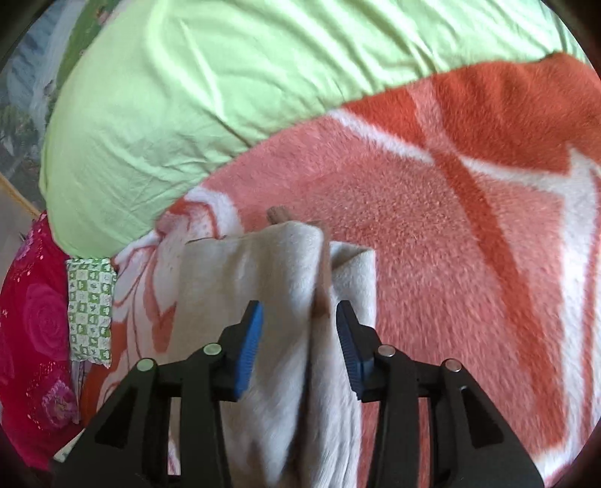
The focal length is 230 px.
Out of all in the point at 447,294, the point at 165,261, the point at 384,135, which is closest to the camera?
the point at 447,294

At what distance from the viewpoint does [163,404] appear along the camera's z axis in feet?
0.20

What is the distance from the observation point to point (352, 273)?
169 mm

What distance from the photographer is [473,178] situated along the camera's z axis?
0.490ft

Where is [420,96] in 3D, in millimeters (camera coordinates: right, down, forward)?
(147, -185, 205)

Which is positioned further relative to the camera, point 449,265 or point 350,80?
point 350,80

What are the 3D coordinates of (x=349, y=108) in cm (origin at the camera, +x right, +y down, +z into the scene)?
(6.3, -17.7, 24.6)

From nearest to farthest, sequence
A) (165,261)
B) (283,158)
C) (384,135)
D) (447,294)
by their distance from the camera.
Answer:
(447,294), (384,135), (283,158), (165,261)

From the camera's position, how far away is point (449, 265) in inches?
5.63

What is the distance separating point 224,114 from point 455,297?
1.095 feet

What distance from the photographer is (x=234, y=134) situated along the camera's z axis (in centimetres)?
29.8

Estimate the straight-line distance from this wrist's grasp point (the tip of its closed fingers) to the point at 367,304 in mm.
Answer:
56

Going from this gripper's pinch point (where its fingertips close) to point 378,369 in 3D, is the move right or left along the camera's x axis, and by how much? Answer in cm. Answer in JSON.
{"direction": "right", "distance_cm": 2.8}

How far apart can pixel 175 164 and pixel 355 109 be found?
0.29 m

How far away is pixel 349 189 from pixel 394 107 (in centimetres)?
12.3

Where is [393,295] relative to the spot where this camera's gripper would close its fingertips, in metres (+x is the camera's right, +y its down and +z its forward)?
(0.070, -0.002, 0.034)

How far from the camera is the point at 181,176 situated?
0.35 meters

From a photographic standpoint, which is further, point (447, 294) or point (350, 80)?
point (350, 80)

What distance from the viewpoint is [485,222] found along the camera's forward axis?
13.3cm

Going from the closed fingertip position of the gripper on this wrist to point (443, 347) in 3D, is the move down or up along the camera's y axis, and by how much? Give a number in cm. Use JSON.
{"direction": "down", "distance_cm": 3.1}

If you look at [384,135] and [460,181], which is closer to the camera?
[460,181]

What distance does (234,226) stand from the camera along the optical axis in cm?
32.5

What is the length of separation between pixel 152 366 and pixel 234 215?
0.29 metres

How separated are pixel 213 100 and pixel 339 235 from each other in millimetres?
244

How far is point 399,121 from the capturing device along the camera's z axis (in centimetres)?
21.4

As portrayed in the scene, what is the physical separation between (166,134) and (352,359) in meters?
0.37

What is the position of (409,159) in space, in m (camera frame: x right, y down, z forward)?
(0.108, -0.088, 0.195)
